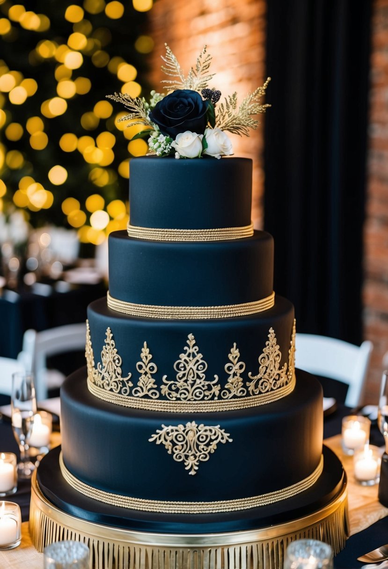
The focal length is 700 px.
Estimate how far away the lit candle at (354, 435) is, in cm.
233.0
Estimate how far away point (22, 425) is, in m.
2.205
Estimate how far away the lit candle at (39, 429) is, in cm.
233.8
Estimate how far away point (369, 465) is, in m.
2.162
